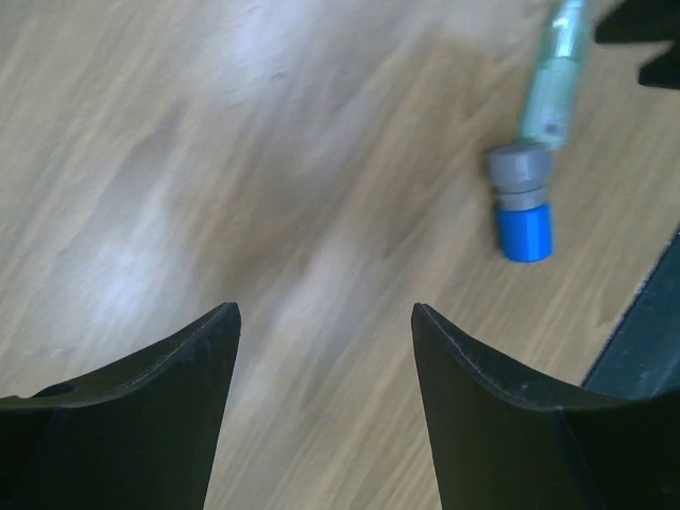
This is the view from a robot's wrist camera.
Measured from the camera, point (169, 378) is 9.1 cm away.
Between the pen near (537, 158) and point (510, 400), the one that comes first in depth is point (510, 400).
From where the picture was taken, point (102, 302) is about 20.4 cm away.
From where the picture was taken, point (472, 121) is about 23.7 cm away.
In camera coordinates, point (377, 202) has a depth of 23.1 cm.
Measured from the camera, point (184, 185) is 20.3 cm away.
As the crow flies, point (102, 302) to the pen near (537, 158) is 23.3 cm.
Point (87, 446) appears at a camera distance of 6.2 cm.
